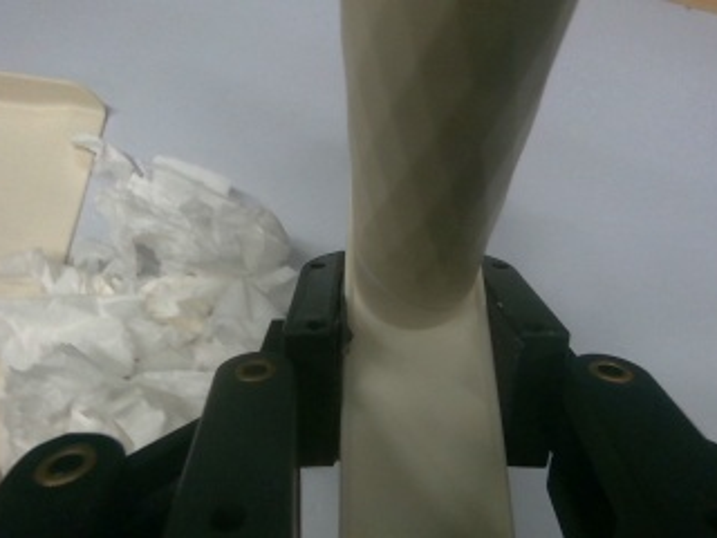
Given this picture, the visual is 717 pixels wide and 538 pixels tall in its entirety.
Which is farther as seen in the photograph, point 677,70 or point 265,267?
point 677,70

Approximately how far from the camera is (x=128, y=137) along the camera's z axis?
0.733 feet

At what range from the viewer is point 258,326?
13.6 centimetres

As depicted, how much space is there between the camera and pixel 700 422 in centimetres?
16.4

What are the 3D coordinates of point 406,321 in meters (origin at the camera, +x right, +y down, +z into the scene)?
(0.008, 0.009, 0.086)

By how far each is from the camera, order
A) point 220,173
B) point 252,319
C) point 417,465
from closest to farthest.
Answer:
point 417,465 → point 252,319 → point 220,173

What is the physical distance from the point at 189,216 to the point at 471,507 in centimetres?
11.3

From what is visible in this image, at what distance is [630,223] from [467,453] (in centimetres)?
17.0

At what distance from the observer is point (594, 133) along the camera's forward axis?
22.9cm

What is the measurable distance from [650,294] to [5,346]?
8.52 inches

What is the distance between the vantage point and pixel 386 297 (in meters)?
0.084

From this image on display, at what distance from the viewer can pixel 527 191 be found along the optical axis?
0.692 feet

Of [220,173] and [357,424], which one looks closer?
[357,424]

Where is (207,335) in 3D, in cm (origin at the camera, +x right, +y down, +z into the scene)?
(-4.5, 2.0, 14.5)

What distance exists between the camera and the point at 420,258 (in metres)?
0.074

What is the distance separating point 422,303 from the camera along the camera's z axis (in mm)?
83

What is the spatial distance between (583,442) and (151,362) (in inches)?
4.66

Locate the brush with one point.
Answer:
(442, 169)
